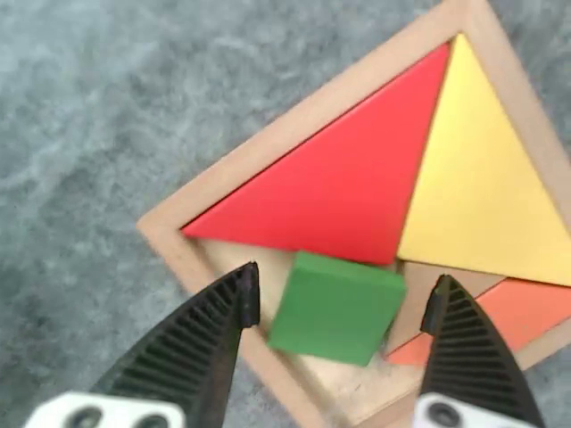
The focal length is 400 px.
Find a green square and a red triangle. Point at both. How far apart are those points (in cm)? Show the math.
Green square: pixel (338, 308), depth ≈ 12.8 cm
Red triangle: pixel (330, 192), depth ≈ 12.7 cm
Gap in the image plane ≈ 3.7 cm
Depth gap = 12.8 - 12.7 = 0.1 cm
Straight-line distance = √(gap in the image plane² + depth gap²) = √(3.7² + 0.1²) = 3.7 cm
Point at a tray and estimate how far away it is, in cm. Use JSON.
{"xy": [302, 121], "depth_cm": 12.3}
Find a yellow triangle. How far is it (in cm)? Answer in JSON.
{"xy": [477, 197], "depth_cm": 12.9}
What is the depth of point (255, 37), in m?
0.12
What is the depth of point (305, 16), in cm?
12.4
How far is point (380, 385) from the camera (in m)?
0.15
